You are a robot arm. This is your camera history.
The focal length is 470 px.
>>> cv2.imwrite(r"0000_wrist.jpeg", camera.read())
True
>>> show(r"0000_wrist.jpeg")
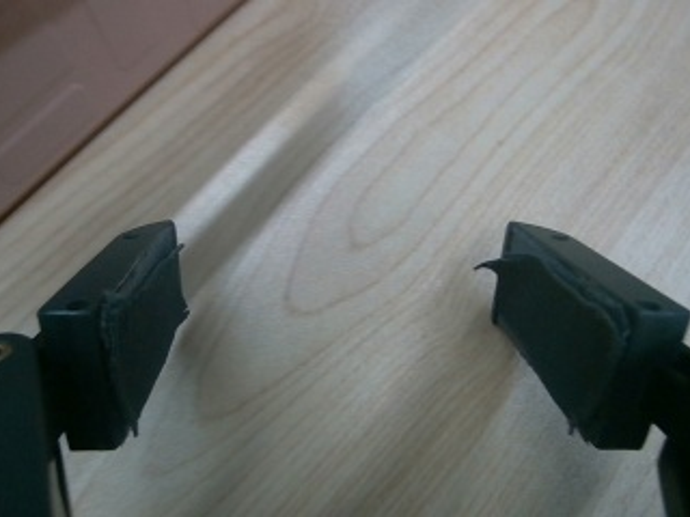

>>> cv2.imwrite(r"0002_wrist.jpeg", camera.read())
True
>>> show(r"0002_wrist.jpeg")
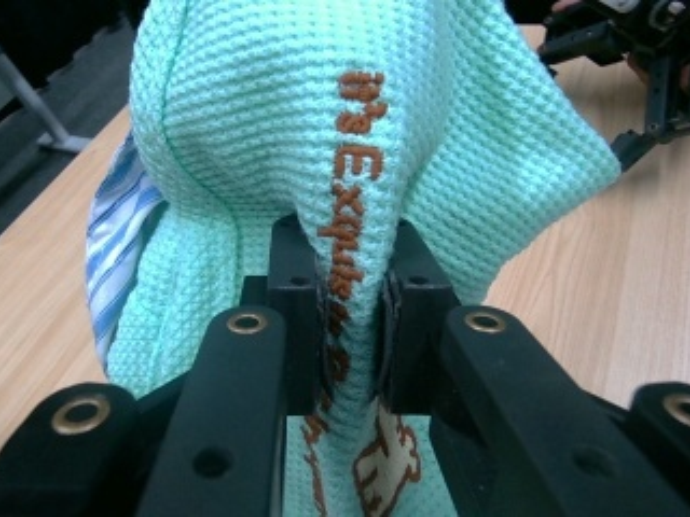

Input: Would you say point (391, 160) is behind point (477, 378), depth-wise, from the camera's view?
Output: Yep.
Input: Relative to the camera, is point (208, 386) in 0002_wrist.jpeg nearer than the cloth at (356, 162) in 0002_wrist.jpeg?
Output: Yep.
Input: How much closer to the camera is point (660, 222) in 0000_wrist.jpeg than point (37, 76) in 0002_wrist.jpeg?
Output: 151.4 centimeters.
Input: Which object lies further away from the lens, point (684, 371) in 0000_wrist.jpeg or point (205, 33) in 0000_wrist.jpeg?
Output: Point (205, 33) in 0000_wrist.jpeg.
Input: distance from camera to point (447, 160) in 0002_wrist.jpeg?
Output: About 10.6 centimeters.
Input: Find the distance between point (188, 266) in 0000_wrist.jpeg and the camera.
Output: About 11.2 centimeters.
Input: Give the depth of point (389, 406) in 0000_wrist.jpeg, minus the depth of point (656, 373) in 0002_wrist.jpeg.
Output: -15.5 centimeters.
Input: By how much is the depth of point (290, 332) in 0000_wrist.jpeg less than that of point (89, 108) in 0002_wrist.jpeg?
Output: 166.4 centimeters.
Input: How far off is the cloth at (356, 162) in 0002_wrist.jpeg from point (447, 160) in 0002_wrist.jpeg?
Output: About 2.7 centimeters.
